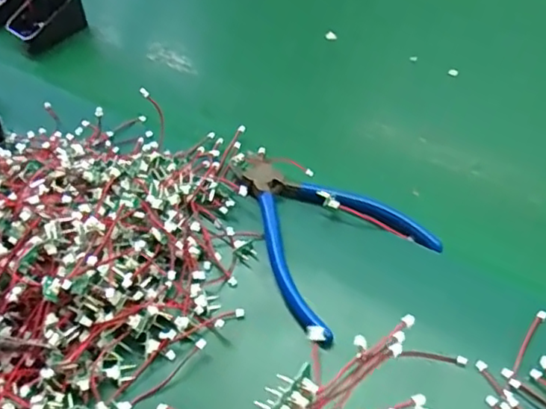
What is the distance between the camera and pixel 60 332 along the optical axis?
1.085 feet

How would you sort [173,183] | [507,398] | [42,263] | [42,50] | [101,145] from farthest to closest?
1. [42,50]
2. [101,145]
3. [173,183]
4. [42,263]
5. [507,398]

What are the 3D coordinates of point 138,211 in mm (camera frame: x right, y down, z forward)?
(-85, 4, 371)

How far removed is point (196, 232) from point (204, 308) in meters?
0.052

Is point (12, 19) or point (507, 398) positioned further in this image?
point (12, 19)

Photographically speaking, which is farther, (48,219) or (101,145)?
(101,145)

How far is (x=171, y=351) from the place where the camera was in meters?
0.340

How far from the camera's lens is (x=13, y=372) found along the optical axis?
33.0 cm

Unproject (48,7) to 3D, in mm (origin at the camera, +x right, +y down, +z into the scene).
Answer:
(-214, -188, 561)

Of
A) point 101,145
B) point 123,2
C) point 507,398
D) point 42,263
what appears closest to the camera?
point 507,398

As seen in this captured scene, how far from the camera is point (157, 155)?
422 mm

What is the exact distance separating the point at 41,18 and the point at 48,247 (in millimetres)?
327

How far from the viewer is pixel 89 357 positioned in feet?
1.078

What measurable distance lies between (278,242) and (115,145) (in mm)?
162

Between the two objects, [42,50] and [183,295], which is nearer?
[183,295]

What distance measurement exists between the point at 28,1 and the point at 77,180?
27.9cm

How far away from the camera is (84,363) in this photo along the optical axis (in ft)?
1.071

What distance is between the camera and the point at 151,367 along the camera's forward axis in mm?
334

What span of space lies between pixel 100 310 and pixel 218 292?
0.070 meters

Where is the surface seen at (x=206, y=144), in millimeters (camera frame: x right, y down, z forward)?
(-49, -45, 438)

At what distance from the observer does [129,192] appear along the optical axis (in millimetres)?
381

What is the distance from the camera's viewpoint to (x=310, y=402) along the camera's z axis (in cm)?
22.1

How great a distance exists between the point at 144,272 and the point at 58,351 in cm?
6.4
